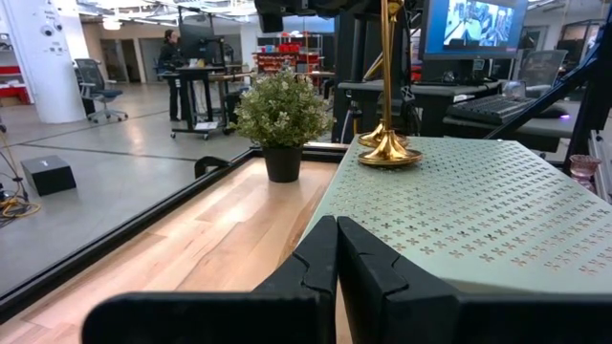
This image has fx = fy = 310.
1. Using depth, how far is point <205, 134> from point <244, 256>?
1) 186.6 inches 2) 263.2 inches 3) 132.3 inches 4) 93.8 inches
3
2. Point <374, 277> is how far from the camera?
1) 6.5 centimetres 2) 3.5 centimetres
1
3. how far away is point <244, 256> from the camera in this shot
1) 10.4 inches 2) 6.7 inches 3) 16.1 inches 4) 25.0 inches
3
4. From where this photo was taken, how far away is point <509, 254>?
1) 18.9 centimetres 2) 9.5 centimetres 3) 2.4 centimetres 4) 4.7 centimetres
1
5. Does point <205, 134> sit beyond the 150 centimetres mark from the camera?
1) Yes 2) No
1
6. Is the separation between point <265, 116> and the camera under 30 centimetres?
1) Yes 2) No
2
